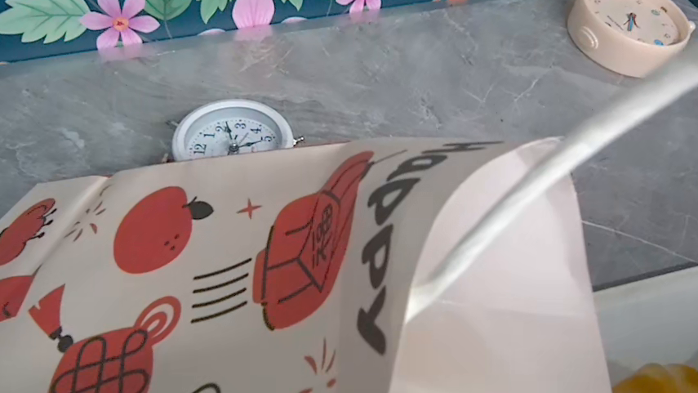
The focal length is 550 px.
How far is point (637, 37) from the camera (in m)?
0.583
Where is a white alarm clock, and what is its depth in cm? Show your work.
Location: (229, 126)
Endpoints: (174, 134), (286, 120)
Size in pixels = sqrt((286 - 174)**2 + (134 - 120)**2) = 113 px
Physical size ~ 7.6 cm
Distance = focal length * physical size / size in pixels = 550 * 7.6 / 113 = 37.0 cm
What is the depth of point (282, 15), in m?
0.560
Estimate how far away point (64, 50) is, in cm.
48.1
